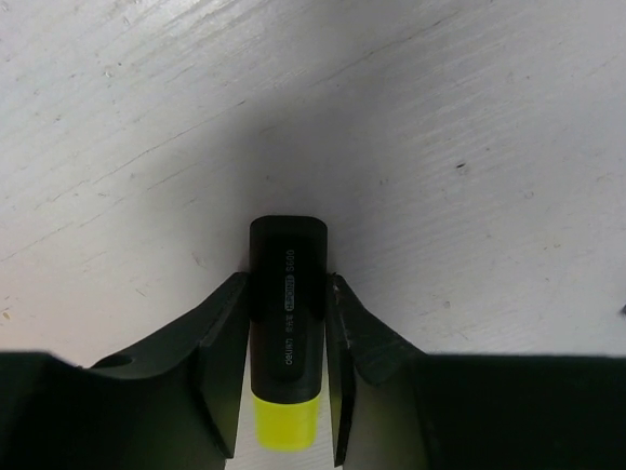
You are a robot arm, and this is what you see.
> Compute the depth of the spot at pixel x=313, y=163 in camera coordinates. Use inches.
around 5.0 inches
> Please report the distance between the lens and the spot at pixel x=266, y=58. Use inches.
around 4.3 inches
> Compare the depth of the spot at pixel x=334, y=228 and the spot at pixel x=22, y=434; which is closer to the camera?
the spot at pixel x=22, y=434
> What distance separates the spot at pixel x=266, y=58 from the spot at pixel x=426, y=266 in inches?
around 3.3 inches
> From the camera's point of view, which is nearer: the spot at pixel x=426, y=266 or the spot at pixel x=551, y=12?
the spot at pixel x=551, y=12
